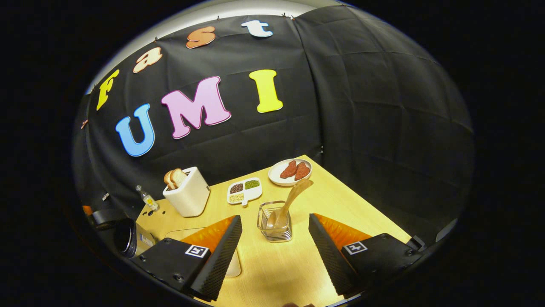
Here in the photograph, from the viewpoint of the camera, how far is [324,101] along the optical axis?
32.73 inches

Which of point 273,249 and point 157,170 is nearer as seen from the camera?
point 273,249

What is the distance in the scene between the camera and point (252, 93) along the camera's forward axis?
27.74 inches

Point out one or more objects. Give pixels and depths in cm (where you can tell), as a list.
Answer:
- clear chopstick holder (274, 221)
- white toaster (187, 196): 42.7 cm
- wooden spoon (294, 194): 27.0 cm

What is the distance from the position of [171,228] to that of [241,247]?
36.3cm

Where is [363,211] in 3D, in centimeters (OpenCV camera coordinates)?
(26.7, 18.5, 31.4)

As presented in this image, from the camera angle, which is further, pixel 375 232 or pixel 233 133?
pixel 233 133

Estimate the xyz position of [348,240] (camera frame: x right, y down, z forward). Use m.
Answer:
(0.058, 0.073, 0.076)

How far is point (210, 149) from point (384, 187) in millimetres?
1099

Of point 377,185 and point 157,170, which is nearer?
point 157,170

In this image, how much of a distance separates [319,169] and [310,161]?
3.56 inches

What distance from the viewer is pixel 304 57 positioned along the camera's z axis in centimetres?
74.2

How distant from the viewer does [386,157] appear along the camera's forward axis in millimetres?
598

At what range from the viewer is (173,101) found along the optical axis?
1.739 feet

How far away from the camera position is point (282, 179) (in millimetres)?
594

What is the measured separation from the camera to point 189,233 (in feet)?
1.221

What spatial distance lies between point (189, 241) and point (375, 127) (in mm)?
880

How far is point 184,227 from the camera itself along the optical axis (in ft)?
1.315
